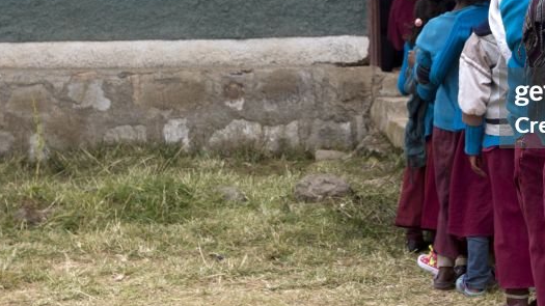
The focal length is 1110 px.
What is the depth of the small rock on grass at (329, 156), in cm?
814.8
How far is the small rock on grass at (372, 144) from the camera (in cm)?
816.4
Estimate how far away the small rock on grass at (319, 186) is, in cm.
682.0
